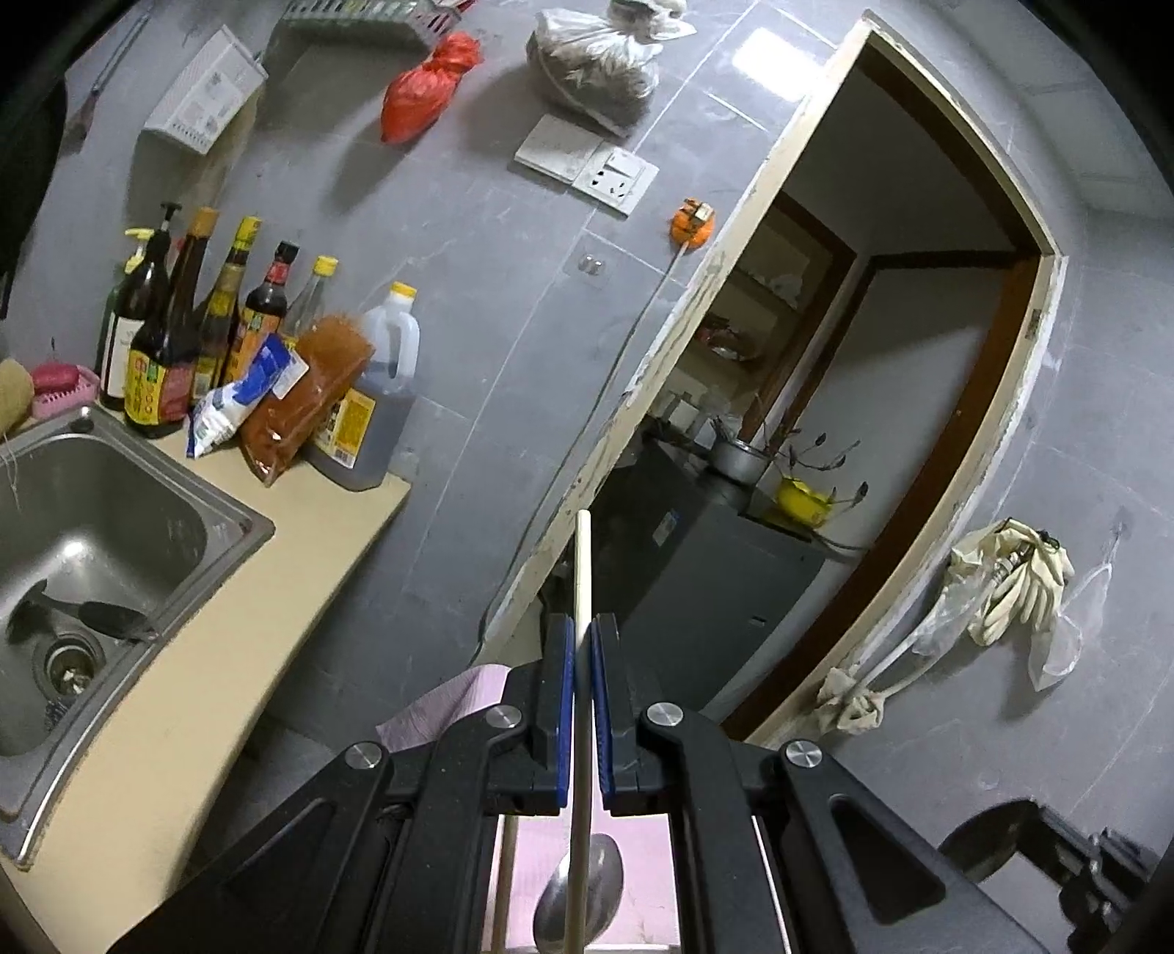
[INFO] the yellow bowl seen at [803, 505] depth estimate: 124 centimeters
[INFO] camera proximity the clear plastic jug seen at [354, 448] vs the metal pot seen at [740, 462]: The clear plastic jug
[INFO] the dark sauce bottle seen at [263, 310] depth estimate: 44 centimeters
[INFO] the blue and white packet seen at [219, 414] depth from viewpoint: 39 centimeters
